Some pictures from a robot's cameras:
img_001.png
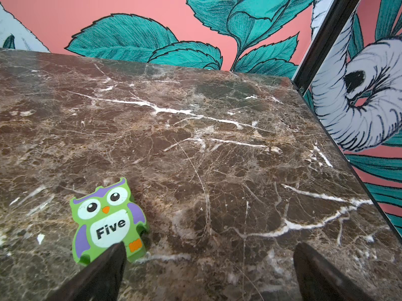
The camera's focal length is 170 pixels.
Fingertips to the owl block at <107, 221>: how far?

0.095 m

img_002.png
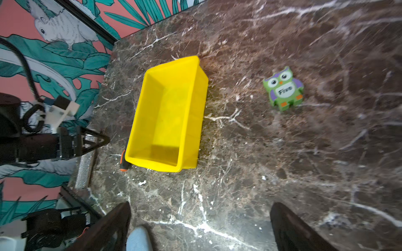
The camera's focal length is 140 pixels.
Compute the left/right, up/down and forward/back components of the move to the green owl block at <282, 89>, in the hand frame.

0.156 m to the right, 0.032 m up and 0.198 m forward

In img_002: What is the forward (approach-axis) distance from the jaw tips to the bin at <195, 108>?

0.235 m

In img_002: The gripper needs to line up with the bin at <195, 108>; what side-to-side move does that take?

0.004 m to the left

